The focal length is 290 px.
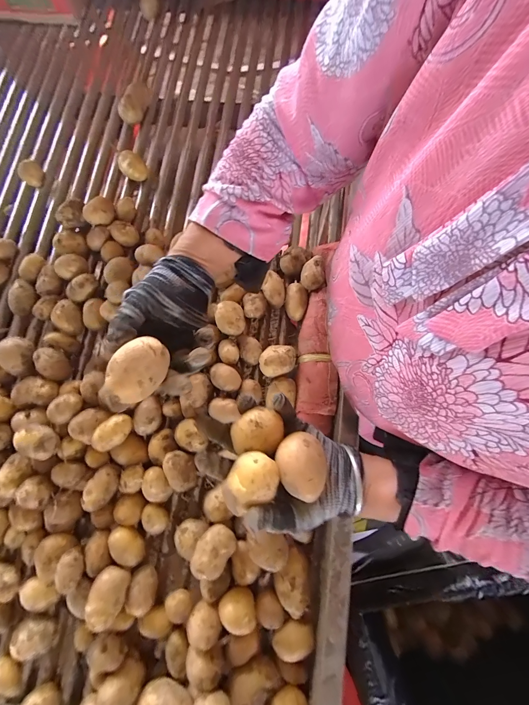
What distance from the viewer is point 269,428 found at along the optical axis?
10.52 inches

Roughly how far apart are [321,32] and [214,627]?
580mm

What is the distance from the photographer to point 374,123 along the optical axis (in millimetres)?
221

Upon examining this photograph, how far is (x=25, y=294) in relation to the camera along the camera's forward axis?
0.451 meters

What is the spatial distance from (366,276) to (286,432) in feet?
0.533

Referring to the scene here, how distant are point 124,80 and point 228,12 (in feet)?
0.873

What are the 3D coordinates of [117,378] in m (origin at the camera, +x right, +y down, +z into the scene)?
(-0.123, 0.022, 0.242)

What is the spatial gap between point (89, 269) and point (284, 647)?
1.929ft

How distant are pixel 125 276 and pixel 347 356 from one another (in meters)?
0.353

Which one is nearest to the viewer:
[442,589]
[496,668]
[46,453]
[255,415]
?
[255,415]

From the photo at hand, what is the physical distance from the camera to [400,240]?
0.626 ft

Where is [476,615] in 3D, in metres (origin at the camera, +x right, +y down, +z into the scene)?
(0.462, 0.574, 0.630)

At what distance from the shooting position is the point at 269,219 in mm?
310

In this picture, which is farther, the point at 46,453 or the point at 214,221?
the point at 46,453

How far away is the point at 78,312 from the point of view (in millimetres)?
445

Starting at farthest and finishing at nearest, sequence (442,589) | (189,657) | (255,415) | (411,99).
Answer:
(442,589) > (189,657) > (255,415) > (411,99)

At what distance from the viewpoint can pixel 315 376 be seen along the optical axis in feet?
1.312

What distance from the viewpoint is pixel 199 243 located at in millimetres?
298

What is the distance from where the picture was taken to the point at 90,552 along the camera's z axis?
362 mm

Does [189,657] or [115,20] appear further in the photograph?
[115,20]

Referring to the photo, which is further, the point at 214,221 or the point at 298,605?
the point at 298,605

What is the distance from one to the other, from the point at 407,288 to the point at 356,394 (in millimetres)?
131

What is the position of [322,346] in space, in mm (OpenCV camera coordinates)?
(81, -8, 408)
